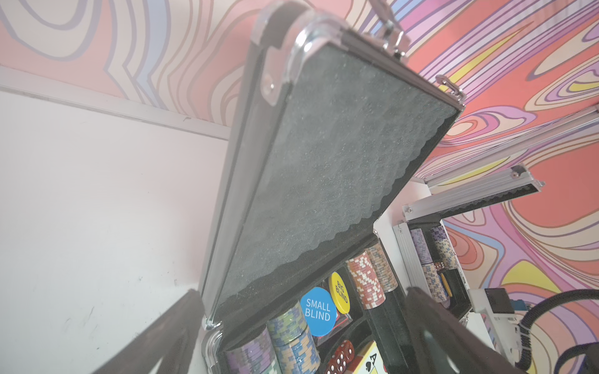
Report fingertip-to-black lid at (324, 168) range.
7.8 cm

